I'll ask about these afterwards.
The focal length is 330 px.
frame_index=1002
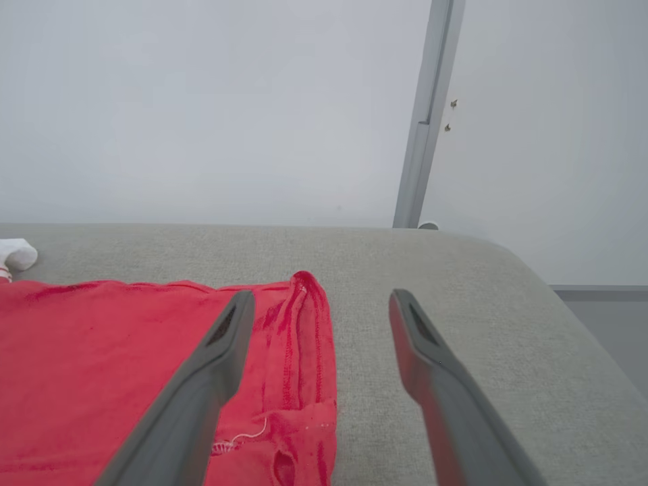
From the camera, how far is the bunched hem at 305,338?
About 9.5 inches
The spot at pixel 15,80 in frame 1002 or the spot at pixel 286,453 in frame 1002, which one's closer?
The spot at pixel 286,453 in frame 1002
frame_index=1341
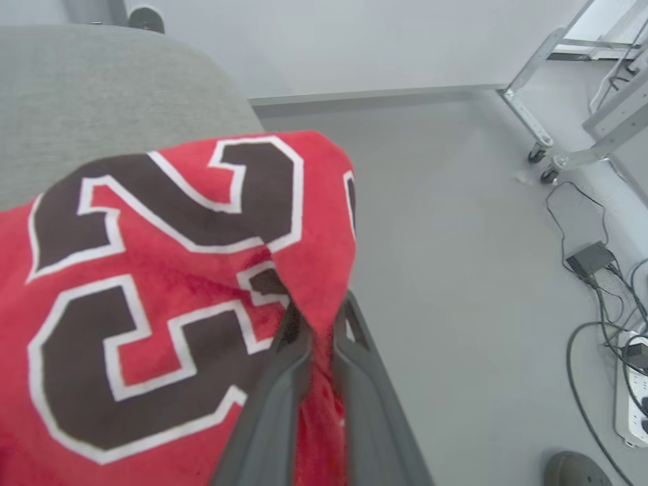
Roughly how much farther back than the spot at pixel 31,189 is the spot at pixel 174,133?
About 1.9 inches
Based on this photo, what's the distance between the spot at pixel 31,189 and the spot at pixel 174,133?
About 3.7 inches
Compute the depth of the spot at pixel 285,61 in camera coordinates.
About 22.9 inches
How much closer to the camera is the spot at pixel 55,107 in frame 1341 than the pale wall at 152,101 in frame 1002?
11.0 inches
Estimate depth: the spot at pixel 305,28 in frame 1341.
About 21.5 inches
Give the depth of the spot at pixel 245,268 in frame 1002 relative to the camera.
About 12.4 inches
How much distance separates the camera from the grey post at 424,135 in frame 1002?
About 22.2 inches
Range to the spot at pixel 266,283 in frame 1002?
About 11.8 inches
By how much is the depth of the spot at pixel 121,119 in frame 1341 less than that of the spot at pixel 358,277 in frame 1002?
3.5 inches
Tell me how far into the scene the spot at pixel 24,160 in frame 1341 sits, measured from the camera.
About 7.5 inches
